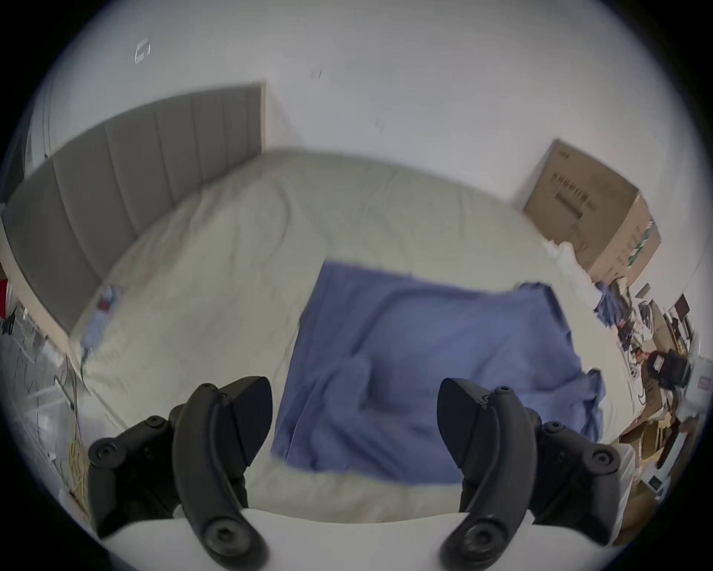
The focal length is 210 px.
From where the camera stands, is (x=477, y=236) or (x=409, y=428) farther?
(x=477, y=236)

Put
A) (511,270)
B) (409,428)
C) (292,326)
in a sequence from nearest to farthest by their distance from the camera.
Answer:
(409,428)
(292,326)
(511,270)

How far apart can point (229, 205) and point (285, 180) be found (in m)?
0.21

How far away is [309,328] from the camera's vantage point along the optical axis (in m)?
0.28

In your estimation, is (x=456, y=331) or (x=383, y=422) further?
(x=456, y=331)

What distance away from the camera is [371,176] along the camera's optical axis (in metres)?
0.71

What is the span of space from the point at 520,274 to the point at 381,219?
16.01 inches

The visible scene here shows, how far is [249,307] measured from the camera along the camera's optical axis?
293 mm

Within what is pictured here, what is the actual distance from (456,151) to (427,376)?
105.4 centimetres

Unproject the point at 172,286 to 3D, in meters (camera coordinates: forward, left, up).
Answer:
(0.290, 0.338, 0.000)

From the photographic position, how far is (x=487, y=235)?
563 mm

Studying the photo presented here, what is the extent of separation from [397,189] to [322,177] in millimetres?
257

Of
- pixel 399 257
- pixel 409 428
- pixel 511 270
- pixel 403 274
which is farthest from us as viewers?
pixel 511 270

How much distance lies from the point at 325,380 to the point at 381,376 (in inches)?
2.83

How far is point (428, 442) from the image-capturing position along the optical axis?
0.20 m

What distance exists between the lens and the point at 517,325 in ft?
1.09

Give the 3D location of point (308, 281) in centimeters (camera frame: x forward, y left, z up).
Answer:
(34.2, 7.9, 0.8)

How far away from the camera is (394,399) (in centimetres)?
23.7

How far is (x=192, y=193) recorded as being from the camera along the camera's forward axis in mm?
518

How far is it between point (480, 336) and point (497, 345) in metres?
0.04

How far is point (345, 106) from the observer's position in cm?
75.6

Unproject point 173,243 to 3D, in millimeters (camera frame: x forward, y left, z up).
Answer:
(357, 420, 98)

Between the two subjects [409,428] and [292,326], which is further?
[292,326]
